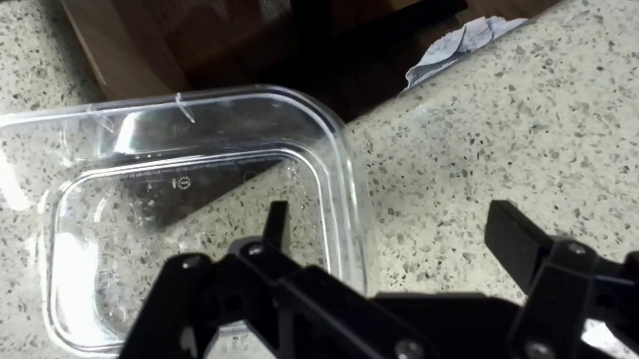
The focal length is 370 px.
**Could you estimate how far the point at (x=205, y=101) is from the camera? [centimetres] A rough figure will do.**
Around 17 cm.

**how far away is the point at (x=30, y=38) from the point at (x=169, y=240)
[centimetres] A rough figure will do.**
Around 17 cm.

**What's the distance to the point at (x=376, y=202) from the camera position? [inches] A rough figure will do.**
Around 8 in.

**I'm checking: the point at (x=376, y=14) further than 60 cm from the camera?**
Yes.

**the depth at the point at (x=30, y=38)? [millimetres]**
Around 242 mm.

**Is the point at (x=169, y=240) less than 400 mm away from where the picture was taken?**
Yes.

